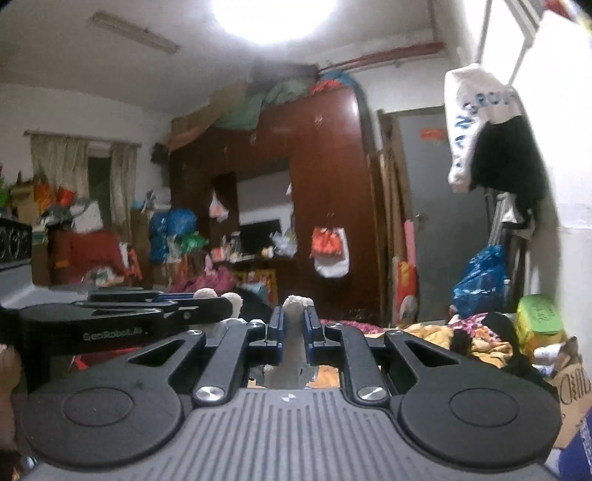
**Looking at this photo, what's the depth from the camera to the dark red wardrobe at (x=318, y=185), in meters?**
Approximately 2.49 m.

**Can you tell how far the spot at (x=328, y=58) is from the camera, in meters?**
Approximately 2.67 m.

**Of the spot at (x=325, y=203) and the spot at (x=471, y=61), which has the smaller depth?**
The spot at (x=471, y=61).

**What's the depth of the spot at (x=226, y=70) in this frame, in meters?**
Approximately 2.92 m.

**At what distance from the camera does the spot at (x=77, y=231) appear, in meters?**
Approximately 2.27 m.

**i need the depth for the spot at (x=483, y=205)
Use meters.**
Approximately 2.07 m.

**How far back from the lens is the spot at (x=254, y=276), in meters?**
Approximately 2.85 m.

